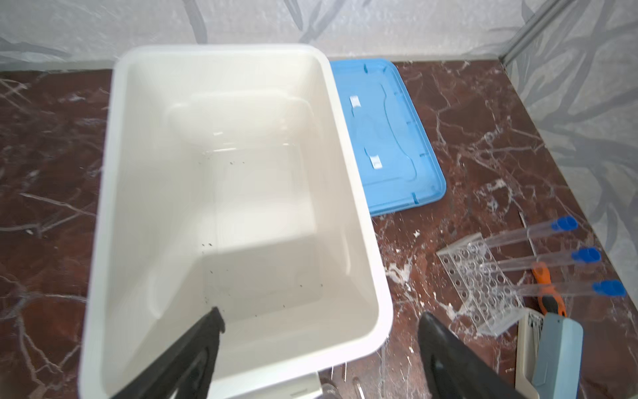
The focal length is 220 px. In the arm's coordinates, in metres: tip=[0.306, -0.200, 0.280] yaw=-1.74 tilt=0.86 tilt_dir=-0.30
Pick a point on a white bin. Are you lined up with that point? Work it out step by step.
White bin: at (233, 218)
Where the gripper would land if it went straight down: (288, 304)
Offset right in the image ≈ -0.095 m
Offset up in the image ≈ 0.123 m
Image right, in the arm's axes = (cos(yaw), sin(yaw)) = (cos(-1.74), sin(-1.74)) = (-0.168, -0.986)
Image up, in the arm's axes = (-sin(yaw), cos(yaw)) = (0.986, -0.168)
Move = offset right × image right + offset up × image up = -0.095 × (-0.168, -0.986) + 0.123 × (0.986, -0.168) = (0.137, 0.073) m
Target = tip + move = (0.306, -0.200) + (0.137, 0.073) = (0.443, -0.127) m
Distance to move = √(0.137² + 0.073²) = 0.155 m
Lined up (within 0.02 m)? 0.155 ≥ 0.02, so no
